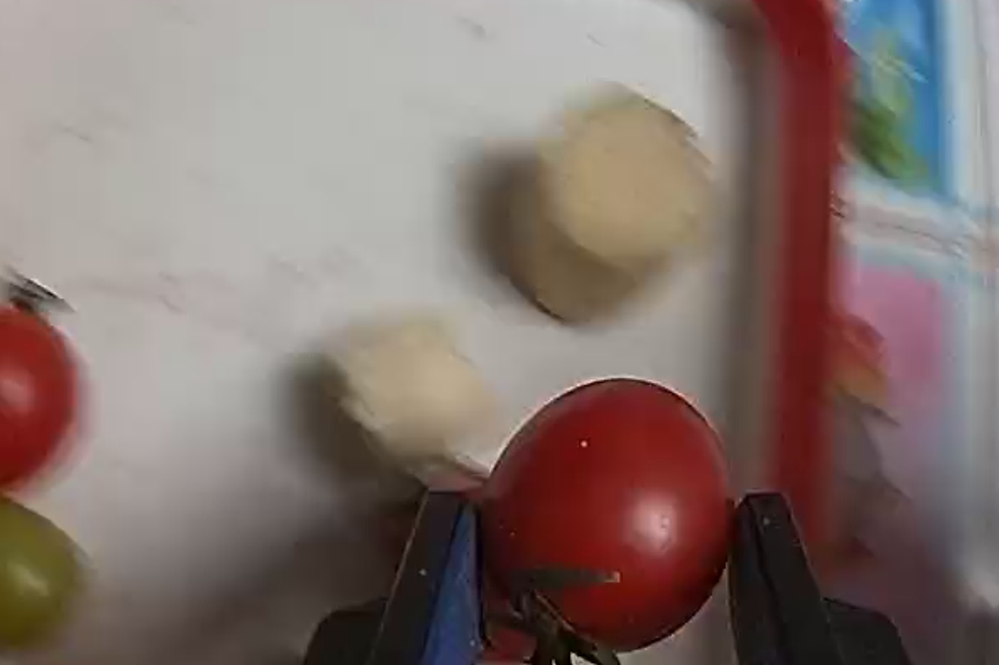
If the red tomato near (611, 513) rolls and bumps the green grape near (4, 573), does the green grape near (4, 573) get pushed left or right as the camera sees it? left
If the camera swivels sideways, in which direction, right or left, is the green grape near (4, 573) lost before it is ever centred? right
